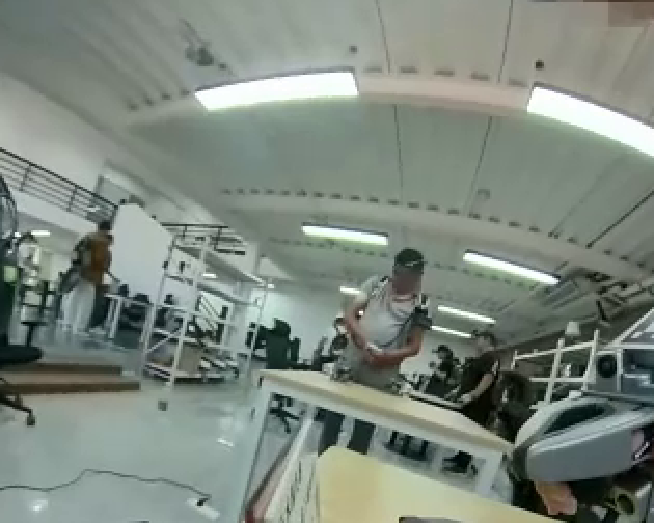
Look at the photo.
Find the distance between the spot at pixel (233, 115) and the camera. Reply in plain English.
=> It's 3.02 metres away.
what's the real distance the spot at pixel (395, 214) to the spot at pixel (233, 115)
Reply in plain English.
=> It comes to 2.18 metres.
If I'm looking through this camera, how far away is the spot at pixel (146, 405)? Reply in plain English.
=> The spot at pixel (146, 405) sits about 2.31 metres away.
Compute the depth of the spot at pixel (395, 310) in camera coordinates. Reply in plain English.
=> I'd say 2.11 metres.
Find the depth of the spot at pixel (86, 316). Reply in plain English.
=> 3.60 metres or so.
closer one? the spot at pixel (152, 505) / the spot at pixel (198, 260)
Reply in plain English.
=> That's the spot at pixel (152, 505).
